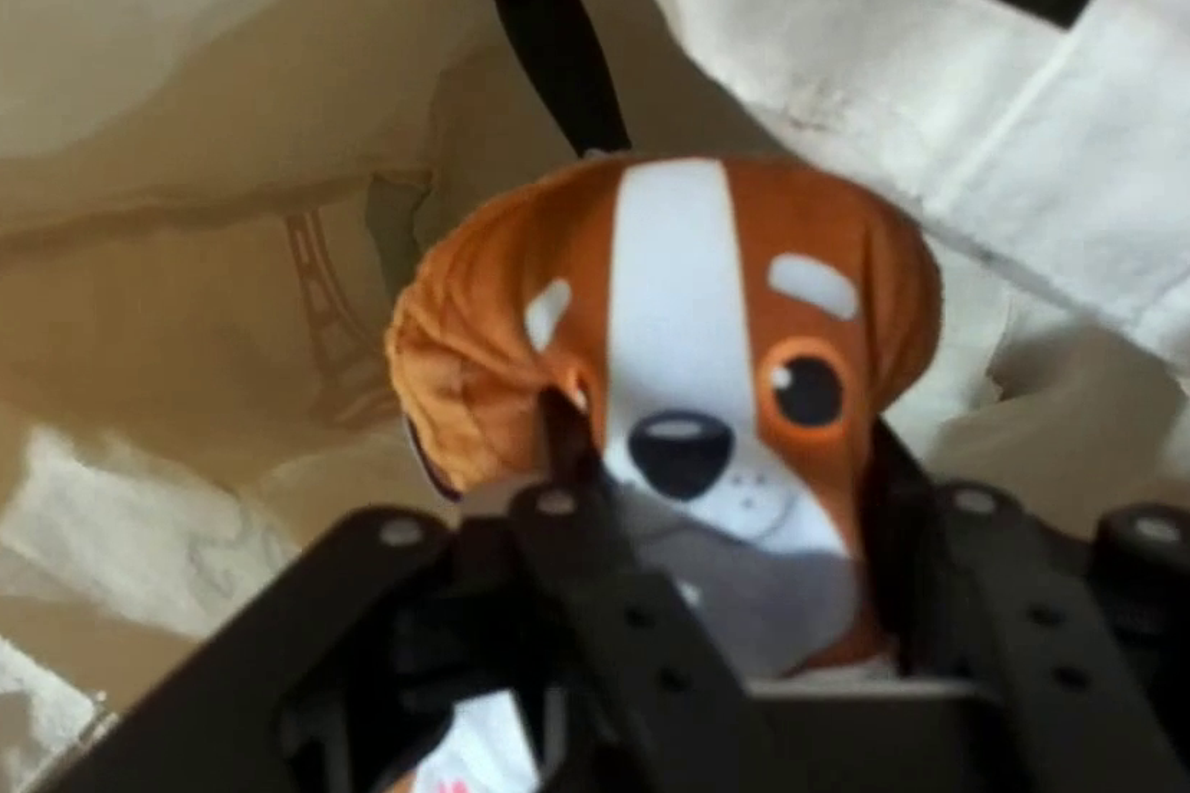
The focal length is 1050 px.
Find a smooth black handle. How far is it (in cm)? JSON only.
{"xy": [558, 49], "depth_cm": 34.8}
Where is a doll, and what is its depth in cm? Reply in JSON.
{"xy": [681, 315], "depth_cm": 14.6}
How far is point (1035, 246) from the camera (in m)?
0.139
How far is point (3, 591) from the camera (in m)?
0.223
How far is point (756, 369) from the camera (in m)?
0.142
